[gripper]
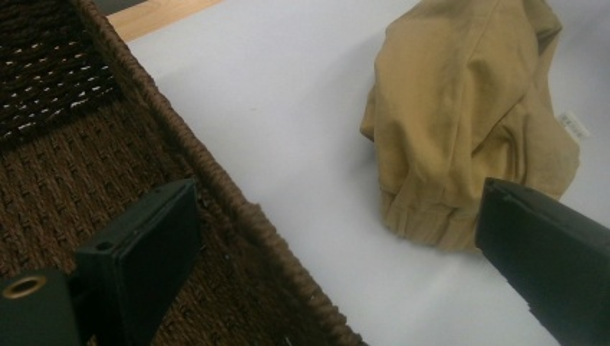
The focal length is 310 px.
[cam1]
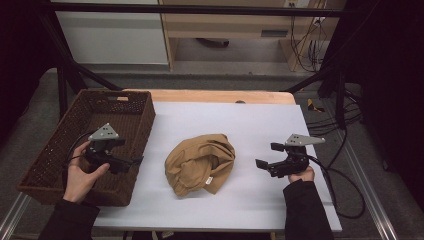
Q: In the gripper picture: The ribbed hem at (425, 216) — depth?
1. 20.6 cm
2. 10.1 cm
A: 1.
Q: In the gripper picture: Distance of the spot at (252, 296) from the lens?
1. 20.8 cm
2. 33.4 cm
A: 1.
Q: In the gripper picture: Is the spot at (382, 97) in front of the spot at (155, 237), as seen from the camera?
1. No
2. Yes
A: 1.
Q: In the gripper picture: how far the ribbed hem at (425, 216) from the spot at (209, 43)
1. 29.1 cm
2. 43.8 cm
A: 1.
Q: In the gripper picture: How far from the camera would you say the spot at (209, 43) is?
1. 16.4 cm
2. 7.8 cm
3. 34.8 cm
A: 3.
